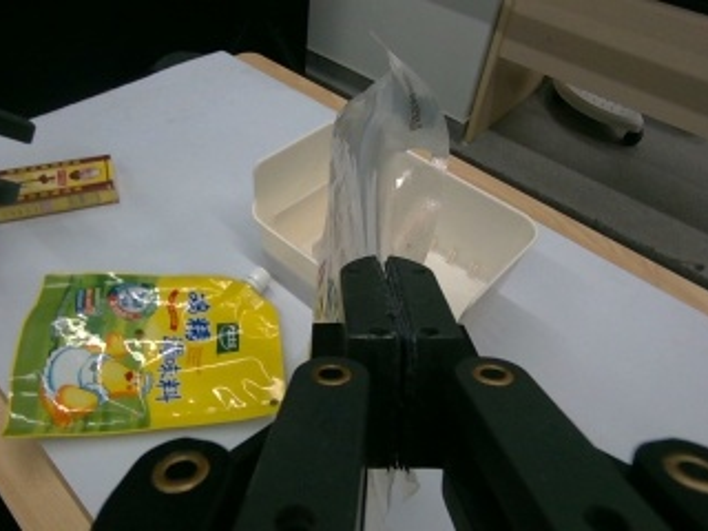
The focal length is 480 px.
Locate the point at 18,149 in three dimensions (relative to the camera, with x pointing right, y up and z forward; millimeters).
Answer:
(-402, 139, 559)

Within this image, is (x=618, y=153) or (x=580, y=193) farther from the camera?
(x=618, y=153)

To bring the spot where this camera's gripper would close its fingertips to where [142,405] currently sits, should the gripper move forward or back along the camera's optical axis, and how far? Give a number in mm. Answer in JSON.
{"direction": "forward", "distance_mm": 243}

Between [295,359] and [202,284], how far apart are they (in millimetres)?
111

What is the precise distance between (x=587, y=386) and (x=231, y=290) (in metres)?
0.320

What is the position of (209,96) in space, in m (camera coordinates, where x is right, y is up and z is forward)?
(-0.205, 0.239, 0.671)

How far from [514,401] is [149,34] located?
6.036 feet

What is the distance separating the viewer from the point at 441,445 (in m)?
0.081

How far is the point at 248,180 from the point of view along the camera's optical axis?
557 mm

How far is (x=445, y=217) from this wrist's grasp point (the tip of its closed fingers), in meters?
0.373

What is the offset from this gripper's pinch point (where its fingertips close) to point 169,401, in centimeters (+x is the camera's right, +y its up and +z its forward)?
(-14.6, -9.7, 24.8)

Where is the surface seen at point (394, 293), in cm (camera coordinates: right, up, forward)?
(0.8, -0.6, 9.7)

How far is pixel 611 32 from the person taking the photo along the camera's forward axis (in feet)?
4.196

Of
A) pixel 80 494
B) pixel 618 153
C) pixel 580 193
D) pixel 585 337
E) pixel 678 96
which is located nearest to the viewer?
pixel 80 494

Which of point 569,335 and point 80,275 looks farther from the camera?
point 569,335

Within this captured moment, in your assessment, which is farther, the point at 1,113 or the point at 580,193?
the point at 580,193

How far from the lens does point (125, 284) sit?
0.412 meters

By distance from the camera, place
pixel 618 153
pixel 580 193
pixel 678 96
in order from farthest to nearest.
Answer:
pixel 618 153 → pixel 580 193 → pixel 678 96

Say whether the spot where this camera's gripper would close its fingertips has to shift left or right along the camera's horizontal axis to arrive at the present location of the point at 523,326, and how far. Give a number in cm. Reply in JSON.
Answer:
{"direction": "right", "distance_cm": 15.2}

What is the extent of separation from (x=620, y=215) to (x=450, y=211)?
1307 mm

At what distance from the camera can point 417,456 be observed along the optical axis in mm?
81

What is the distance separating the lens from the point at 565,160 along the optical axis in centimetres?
170.7

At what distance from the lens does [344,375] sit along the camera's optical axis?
0.071m

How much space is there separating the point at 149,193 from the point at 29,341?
8.57 inches

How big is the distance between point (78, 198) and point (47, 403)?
236 millimetres

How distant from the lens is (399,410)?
0.270 ft

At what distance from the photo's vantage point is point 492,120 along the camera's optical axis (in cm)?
179.4
